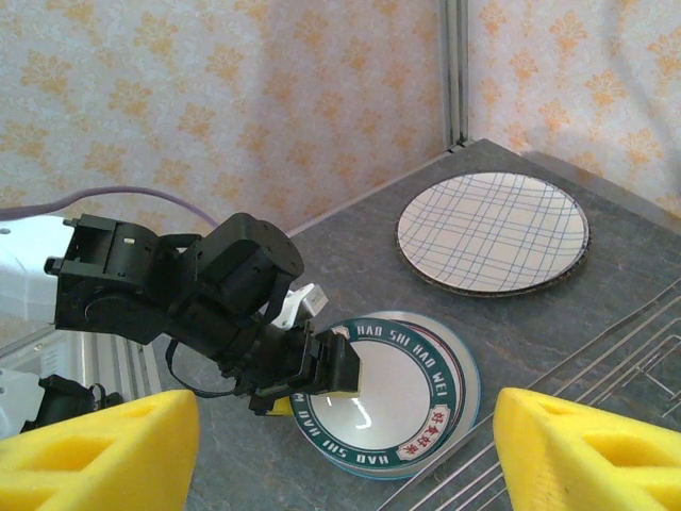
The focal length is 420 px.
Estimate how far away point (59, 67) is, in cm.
51.9
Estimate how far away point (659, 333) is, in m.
0.467
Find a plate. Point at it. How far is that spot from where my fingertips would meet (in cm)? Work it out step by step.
Where the fingertips would meet: pixel (346, 408), depth: about 9.3 cm
Plate: pixel (487, 233), depth: about 59.8 cm
Forward = object depth - fingertip depth = 59.8 - 9.3 = 50.5 cm
Right of the fingertips: about 20.6 cm
Down from the fingertips: about -6.2 cm
Total distance = sqrt(forward^2 + right^2 + down^2) = sqrt(50.5^2 + 20.6^2 + (-6.2)^2) = 54.9 cm
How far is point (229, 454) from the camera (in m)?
0.474
